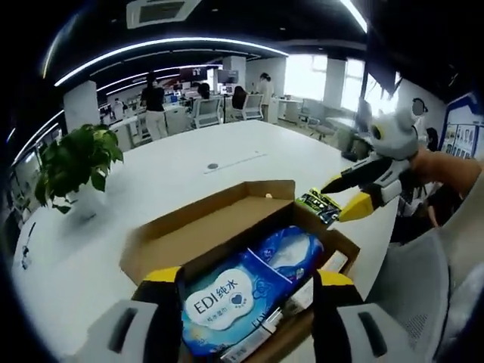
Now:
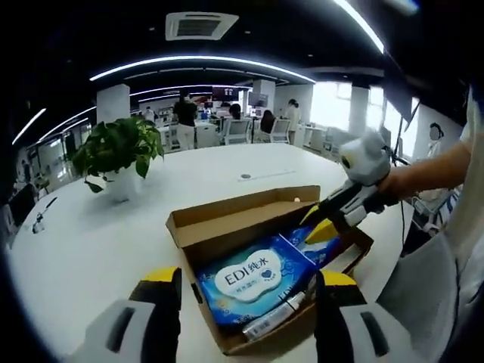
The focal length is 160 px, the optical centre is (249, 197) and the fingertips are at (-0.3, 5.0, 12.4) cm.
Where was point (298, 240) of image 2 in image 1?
[271, 252]
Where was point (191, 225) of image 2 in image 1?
[155, 241]
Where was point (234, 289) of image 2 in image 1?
[205, 318]
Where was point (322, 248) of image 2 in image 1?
[300, 260]
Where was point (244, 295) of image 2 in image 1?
[216, 324]
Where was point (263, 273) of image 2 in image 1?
[233, 298]
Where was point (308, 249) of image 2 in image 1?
[283, 264]
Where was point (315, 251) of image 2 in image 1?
[292, 265]
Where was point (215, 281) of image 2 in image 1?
[186, 309]
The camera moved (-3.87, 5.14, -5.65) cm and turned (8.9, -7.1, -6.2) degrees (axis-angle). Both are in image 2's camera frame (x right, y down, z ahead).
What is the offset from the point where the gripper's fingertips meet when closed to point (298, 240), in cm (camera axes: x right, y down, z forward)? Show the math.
In image 1: (271, 252)
Lens distortion: small
Without the rotation = (271, 252) rotated by (-8.9, 7.1, 6.2) degrees = (286, 287)
Disparity in y = 287 - 240 = 47 px
Pixels from centre = 287 - 197 = 90 px
Depth = (focal length × move down - pixels from centre × move ahead) / disparity = (160 × 5.14 - 90 × (-5.65)) / 47 = (822.4 - (-508.5)) / 47 = 1330.9 / 47 = 28.3 cm
Right of the camera ≈ 9.2 cm
Down from the camera ≈ 8.1 cm
From the fingertips = (right, down, depth) - fingertips = (9.2, 8.1, 28.3) - (-0.3, 5.0, 12.4) = (9.5, 3.1, 15.9) cm
Is that point where the fingertips would close? no
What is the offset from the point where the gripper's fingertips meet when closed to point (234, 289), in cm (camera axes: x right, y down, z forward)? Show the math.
In image 1: (205, 318)
Lens distortion: too large to triangulate
Estimated depth ≈ 20.4 cm
Right of the camera ≈ -2.1 cm
Down from the camera ≈ 13.4 cm
From the fingertips = (right, down, depth) - fingertips = (-2.1, 13.4, 20.4) - (-0.3, 5.0, 12.4) = (-1.8, 8.4, 8.0) cm
Is that point where the fingertips would close? no
